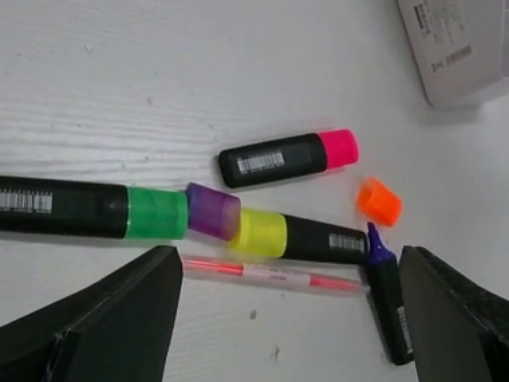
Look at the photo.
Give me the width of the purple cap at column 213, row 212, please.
About 2.9cm across.
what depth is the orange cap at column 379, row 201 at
37.7cm from the camera.
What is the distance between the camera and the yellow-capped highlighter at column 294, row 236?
Depth: 31.5cm.
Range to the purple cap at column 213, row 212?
Around 28.8cm.
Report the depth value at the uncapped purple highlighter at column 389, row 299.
It's about 35.5cm away.
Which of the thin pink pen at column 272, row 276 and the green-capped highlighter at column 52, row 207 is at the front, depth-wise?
The green-capped highlighter is closer.
